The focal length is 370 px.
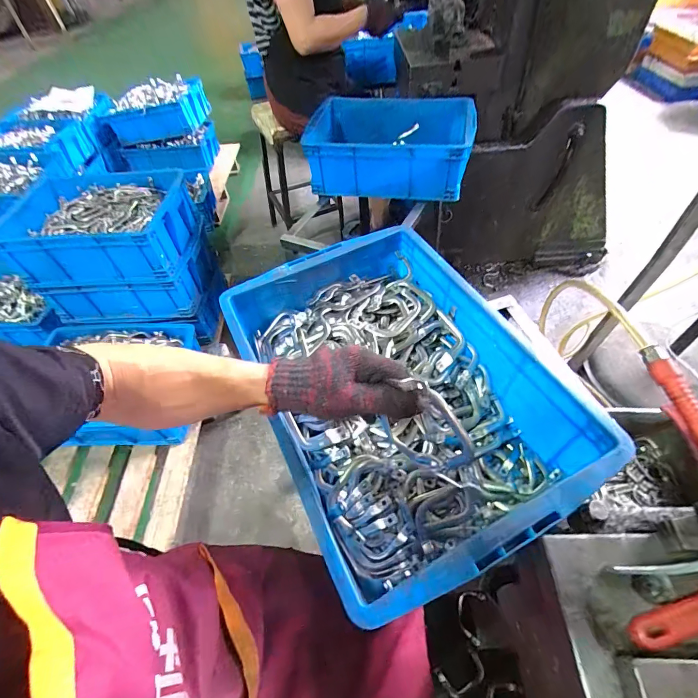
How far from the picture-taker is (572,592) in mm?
321

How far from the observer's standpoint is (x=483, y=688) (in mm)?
870

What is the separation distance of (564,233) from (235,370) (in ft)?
5.528

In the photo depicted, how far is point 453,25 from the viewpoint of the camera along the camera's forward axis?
1.104 meters

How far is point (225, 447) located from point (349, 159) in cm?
100.9

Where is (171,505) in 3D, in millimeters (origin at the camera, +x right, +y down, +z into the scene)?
(-496, 438, 1035)

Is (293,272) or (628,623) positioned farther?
(293,272)

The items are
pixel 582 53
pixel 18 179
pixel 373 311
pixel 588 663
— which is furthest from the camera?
pixel 18 179

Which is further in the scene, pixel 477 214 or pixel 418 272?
pixel 477 214

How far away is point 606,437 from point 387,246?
431mm

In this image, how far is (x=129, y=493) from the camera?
3.509 feet

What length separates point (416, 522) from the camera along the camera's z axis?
49.6cm

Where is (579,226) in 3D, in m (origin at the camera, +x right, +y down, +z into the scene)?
(0.976, -0.517, 1.566)

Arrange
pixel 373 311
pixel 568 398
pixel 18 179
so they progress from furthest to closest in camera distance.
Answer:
1. pixel 18 179
2. pixel 373 311
3. pixel 568 398

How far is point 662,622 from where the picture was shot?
0.295 meters

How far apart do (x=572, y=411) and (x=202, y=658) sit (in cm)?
48.3

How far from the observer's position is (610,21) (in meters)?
1.037

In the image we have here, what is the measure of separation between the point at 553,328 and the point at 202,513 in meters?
1.497

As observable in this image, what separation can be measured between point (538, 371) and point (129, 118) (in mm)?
2735

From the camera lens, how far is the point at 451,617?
950 mm

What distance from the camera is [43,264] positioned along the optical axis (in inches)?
43.30

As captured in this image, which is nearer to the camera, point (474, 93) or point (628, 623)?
point (628, 623)

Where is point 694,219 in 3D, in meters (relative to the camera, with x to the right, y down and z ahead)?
(0.709, -0.266, 0.758)
